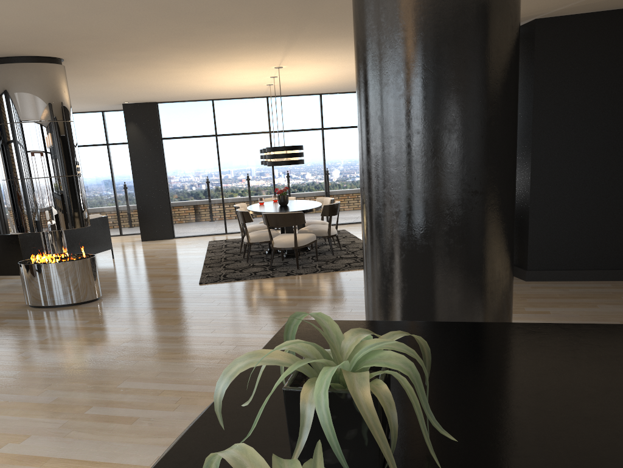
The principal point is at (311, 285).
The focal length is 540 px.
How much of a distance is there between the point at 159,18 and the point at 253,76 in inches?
147

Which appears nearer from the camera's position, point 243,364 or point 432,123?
point 243,364

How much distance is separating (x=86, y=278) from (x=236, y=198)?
5.43 meters

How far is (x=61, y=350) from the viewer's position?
480 centimetres

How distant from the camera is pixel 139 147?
10754mm

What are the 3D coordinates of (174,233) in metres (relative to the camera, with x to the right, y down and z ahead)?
(-2.89, -1.09, 11.35)

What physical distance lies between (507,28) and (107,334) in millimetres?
4260

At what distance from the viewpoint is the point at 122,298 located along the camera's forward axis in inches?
256

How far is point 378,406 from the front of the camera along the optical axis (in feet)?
2.57

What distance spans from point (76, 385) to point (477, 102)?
3345 millimetres

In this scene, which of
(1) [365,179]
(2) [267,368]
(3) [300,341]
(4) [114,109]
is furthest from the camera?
(4) [114,109]

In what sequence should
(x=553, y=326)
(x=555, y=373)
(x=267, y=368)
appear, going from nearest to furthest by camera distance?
(x=555, y=373)
(x=267, y=368)
(x=553, y=326)

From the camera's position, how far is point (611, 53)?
5.36 metres

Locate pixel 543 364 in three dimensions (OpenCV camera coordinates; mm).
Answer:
(519, 177, 1200)

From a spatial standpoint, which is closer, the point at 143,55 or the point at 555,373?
the point at 555,373

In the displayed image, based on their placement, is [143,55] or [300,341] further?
[143,55]

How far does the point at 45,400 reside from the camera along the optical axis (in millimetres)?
3773

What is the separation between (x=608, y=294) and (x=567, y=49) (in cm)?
251

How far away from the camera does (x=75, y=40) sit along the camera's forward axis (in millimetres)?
5095

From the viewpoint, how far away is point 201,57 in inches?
250

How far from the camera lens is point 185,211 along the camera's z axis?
1127 centimetres

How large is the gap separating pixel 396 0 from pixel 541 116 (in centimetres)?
406

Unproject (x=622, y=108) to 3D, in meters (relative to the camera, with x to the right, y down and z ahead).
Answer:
(3.15, -1.80, 5.45)
